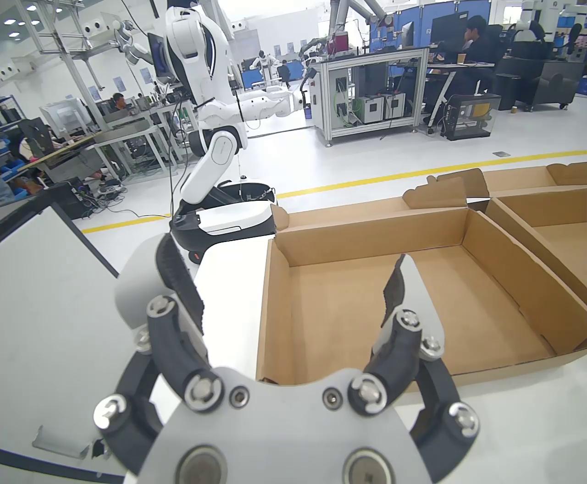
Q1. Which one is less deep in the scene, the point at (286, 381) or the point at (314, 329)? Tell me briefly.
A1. Looks like the point at (286, 381).

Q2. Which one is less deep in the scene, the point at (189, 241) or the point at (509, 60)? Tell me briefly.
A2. Looks like the point at (189, 241).

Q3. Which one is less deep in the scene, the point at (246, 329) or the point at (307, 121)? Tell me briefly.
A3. Looks like the point at (246, 329).

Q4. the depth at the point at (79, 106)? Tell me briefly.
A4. Depth: 330 cm.

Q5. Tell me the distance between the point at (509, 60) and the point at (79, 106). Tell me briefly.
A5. About 679 cm, straight-line.

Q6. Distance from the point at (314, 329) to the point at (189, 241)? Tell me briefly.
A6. roughly 127 cm

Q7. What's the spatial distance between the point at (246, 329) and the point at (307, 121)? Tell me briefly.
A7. Best guess: 437 cm.

